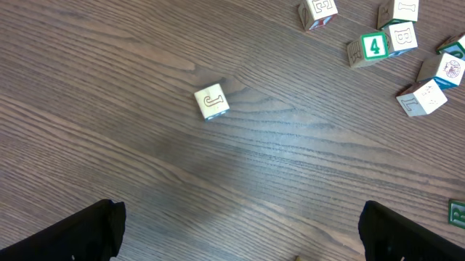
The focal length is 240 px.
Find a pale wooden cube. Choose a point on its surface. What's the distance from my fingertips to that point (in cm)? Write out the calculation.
Where the fingertips would meet: at (231, 214), depth ≈ 9.5 cm
Pale wooden cube: at (211, 98), depth ≈ 25.6 cm
Forward = object depth - fingertip depth = 25.6 - 9.5 = 16.1 cm
Right of the fingertips ≈ -2.3 cm
Down from the fingertips ≈ -6.9 cm
Straight-line distance = √(forward² + right² + down²) = √(16.1² + (-2.3)² + (-6.9)²) = 17.7 cm
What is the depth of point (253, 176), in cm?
28.5
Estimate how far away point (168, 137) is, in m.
0.281
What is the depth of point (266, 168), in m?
0.286
